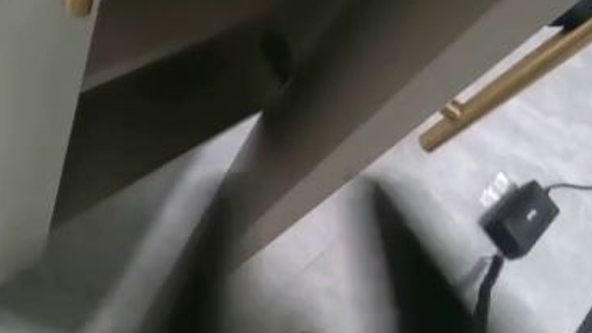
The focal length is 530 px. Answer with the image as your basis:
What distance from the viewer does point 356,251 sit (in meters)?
0.938

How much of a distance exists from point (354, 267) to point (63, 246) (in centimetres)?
47.8

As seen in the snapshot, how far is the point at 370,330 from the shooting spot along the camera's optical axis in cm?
88.4

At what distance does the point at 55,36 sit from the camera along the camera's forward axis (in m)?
0.268

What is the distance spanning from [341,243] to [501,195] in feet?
1.583

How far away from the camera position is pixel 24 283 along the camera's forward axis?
63.5 centimetres

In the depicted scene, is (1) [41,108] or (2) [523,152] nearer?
(1) [41,108]

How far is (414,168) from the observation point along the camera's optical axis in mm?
1112

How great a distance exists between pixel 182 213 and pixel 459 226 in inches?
23.48

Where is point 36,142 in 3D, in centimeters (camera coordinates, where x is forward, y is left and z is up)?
(34.3, 17.4, 1.6)

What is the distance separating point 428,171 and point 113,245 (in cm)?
67.1

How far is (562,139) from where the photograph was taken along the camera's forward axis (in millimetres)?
1449

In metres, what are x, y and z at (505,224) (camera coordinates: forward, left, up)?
(1.128, -0.441, -0.124)

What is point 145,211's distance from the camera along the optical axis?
761 millimetres

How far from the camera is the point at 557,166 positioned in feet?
4.523

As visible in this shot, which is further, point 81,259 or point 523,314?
point 523,314

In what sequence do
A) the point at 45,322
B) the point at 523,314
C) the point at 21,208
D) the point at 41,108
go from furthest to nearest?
the point at 523,314, the point at 45,322, the point at 21,208, the point at 41,108

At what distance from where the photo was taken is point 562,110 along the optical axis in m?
1.514

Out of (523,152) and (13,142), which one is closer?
(13,142)

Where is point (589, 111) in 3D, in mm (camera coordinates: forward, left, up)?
(1590, -850, 156)

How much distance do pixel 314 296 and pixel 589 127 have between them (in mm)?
1112

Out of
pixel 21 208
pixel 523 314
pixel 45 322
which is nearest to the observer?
pixel 21 208

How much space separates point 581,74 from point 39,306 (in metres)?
1.636
